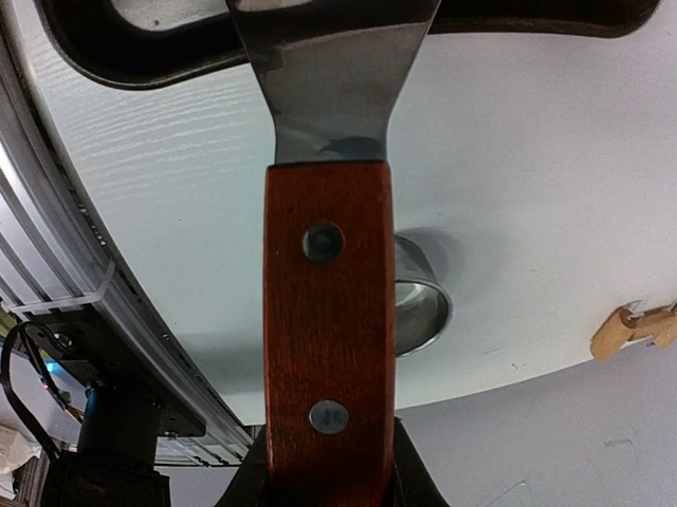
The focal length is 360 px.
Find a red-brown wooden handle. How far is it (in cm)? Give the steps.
Position in the image: (330, 312)
Edges: (265, 335), (393, 333)
Size in pixels = √((393 - 265)² + (335 - 333)²) = 128 px
Physical size ≈ 2.1 cm
Distance from the camera = focal length × physical size / size in pixels = 360 × 2.1 / 128 = 5.9 cm
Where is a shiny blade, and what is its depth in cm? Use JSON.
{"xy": [332, 60], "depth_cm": 5.9}
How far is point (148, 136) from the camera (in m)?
0.14
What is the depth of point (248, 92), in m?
0.13
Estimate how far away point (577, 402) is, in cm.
35.8
